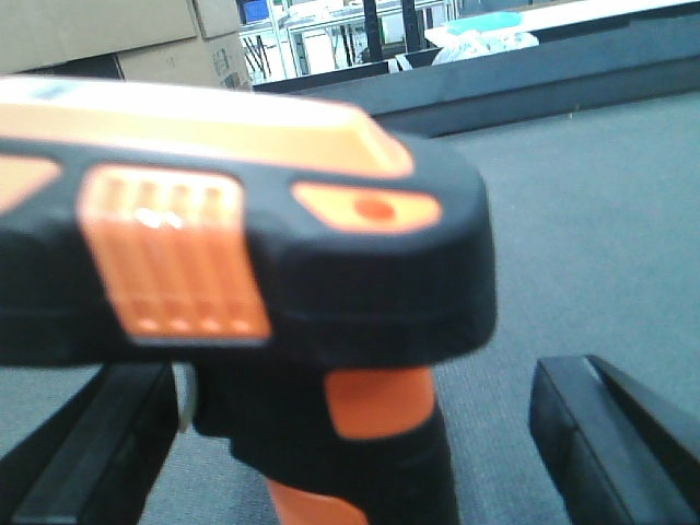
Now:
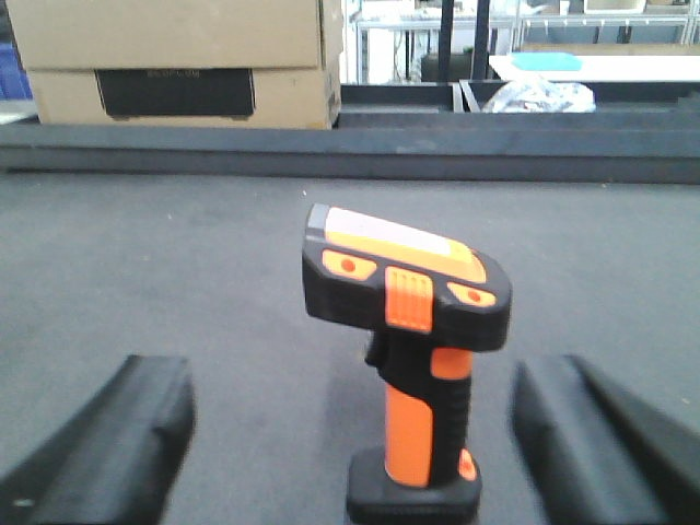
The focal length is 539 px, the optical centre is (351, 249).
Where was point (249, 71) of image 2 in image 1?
[114, 57]
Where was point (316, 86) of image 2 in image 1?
[201, 62]
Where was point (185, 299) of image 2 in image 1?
hidden
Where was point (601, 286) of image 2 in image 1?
[597, 230]
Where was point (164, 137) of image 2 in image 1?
hidden
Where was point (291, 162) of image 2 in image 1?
hidden
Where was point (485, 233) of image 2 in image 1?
hidden
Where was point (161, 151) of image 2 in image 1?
hidden
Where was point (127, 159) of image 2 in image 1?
out of view
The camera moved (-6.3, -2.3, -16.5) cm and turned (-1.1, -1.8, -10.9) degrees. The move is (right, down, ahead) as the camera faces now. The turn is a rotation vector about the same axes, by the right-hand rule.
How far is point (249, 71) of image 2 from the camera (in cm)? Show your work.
Same point in image 1: (114, 57)
Lens distortion: small
Without the rotation = (114, 57) rotated by (1.1, 1.8, 10.9) degrees = (173, 8)
Parallax in x = 173 - 249 = -76 px
Pixels from centre = 173 - 351 = -178 px
Depth = (focal length * move right - pixels from centre * move ahead) / parallax = (539 * (-6.3) - (-178) * (-16.5)) / (-76) = (-3395.7 - 2937) / (-76) = -6332.7 / (-76) = 83.3 cm
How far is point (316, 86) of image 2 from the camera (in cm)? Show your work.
Same point in image 1: (201, 62)
Lens distortion: small
Without the rotation = (201, 62) rotated by (1.1, 1.8, 10.9) degrees = (257, 28)
Parallax in x = 257 - 316 = -59 px
Pixels from centre = 257 - 351 = -94 px
Depth = (focal length * move right - pixels from centre * move ahead) / parallax = (539 * (-6.3) - (-94) * (-16.5)) / (-59) = (-3395.7 - 1551) / (-59) = -4946.7 / (-59) = 83.8 cm
